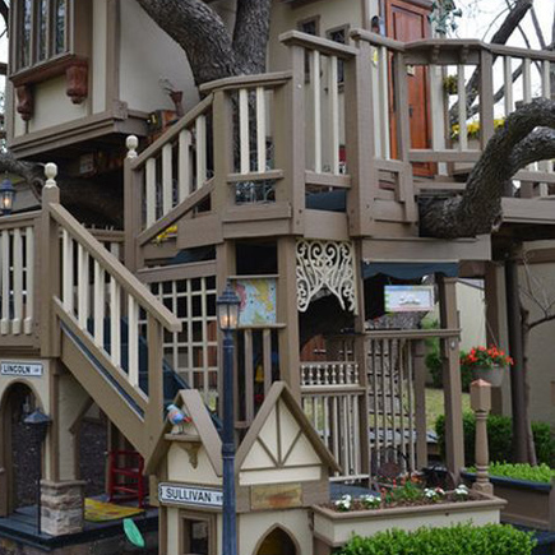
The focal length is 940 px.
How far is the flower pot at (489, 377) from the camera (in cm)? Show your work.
Opposite edges: (473, 374), (505, 374)
Physical size ~ 34.8 cm
Apparent size = 505 - 473 = 32 px
Depth = focal length * physical size / apparent size = 940 * 34.8 / 32 = 1022.2 cm
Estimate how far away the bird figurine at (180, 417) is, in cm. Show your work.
Opposite edges: (175, 403), (175, 435)
Physical size ~ 21.9 cm
Apparent size = 435 - 403 = 32 px
Depth = focal length * physical size / apparent size = 940 * 21.9 / 32 = 643.3 cm
